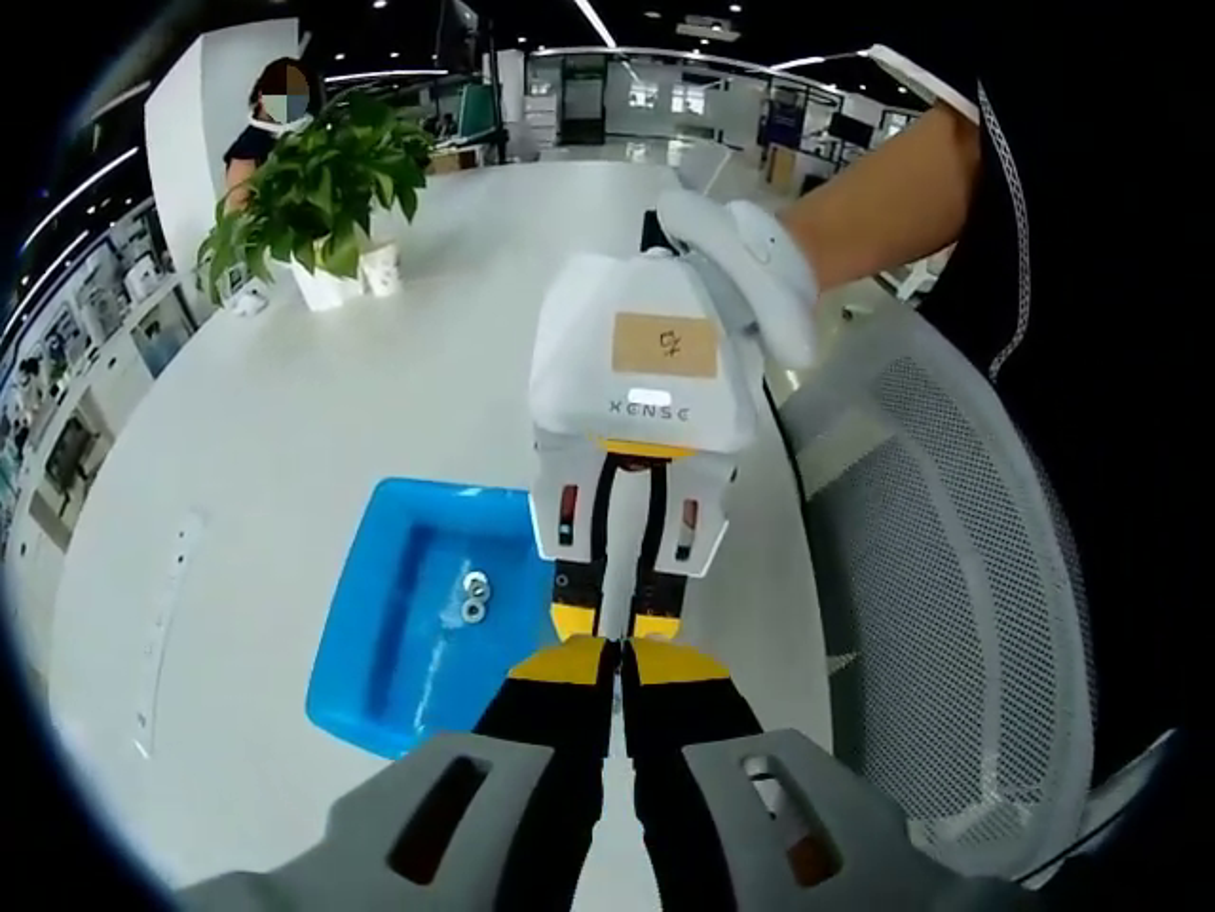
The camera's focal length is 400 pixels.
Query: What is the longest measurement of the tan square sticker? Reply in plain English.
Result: 1.0 inches or so.
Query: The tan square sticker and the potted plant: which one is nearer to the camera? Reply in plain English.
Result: Closer: the tan square sticker
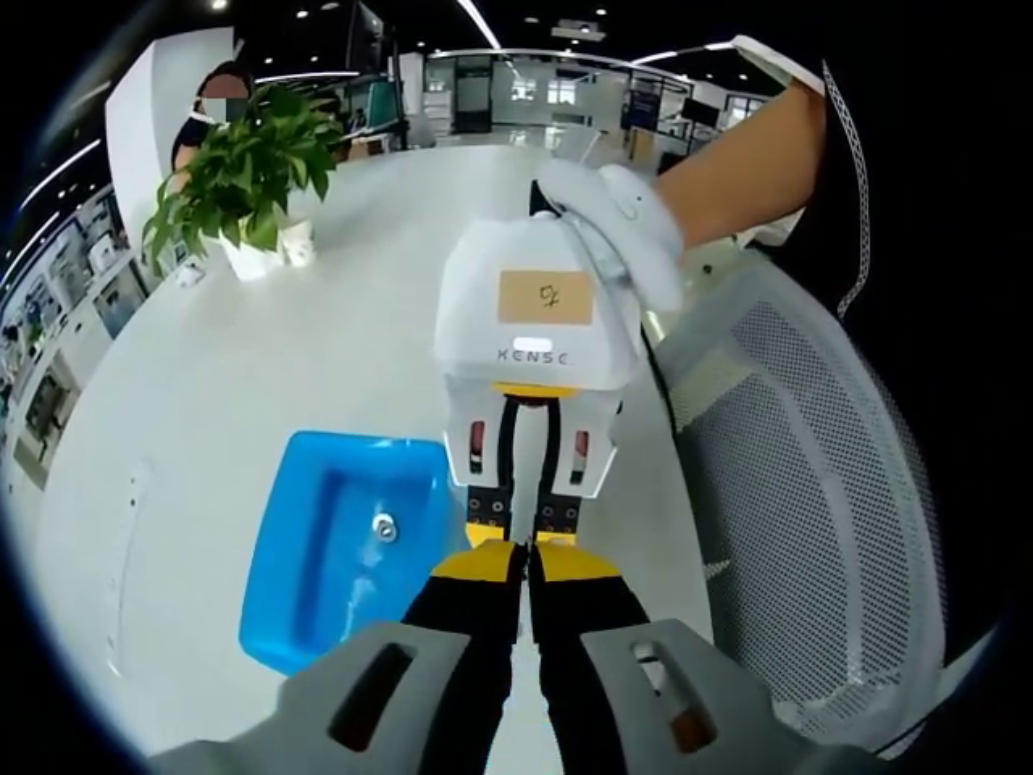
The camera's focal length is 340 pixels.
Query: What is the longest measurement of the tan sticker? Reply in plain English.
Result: 1.0 inches or so.
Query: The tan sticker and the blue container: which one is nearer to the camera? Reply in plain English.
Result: Closer: the tan sticker
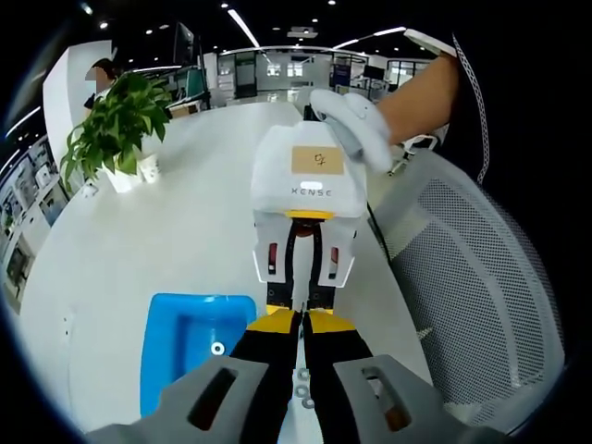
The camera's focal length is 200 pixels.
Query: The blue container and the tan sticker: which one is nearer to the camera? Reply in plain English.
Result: Closer: the tan sticker
